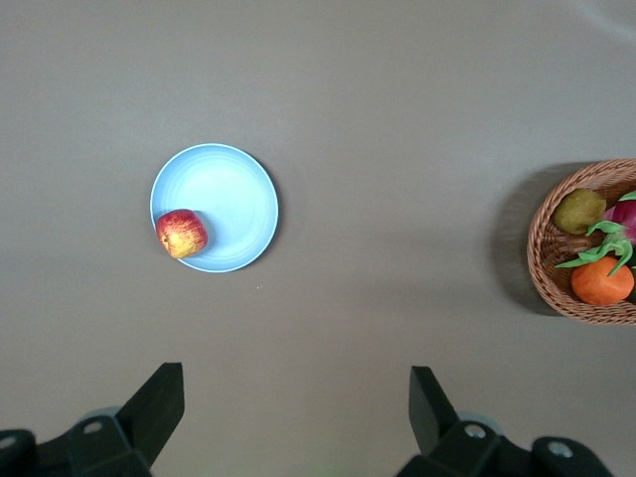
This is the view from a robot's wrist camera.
The camera is separated from the spot at (x=70, y=366) by 0.656 m.
The distance between the camera and the spot at (x=367, y=323) comes out to 0.637 m.
The z-distance from the camera to the spot at (x=271, y=346) is 0.645 m.
Between the spot at (x=94, y=118) and the spot at (x=612, y=115), the distance is 0.802 m.
Straight-line distance, the spot at (x=331, y=245) to the spot at (x=403, y=144): 0.195 m.
